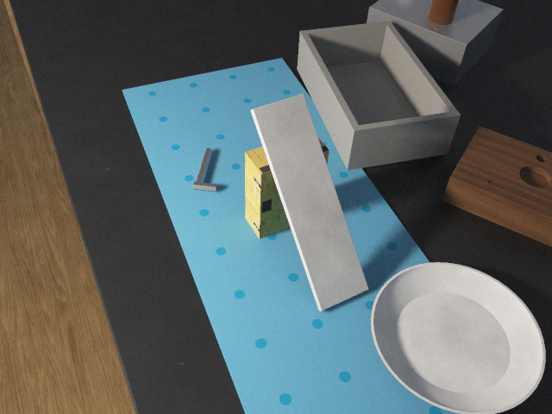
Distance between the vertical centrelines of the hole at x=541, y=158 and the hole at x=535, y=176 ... 3.2 centimetres
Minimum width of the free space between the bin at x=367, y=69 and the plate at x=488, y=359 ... 14.8 centimetres
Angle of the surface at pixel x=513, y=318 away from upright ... 61°
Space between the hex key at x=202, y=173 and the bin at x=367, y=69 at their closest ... 13.9 centimetres
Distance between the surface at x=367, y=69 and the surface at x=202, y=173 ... 29.0 centimetres
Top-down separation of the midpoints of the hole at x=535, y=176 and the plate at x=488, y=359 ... 20.7 centimetres
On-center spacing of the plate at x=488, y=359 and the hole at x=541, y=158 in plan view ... 23.8 centimetres
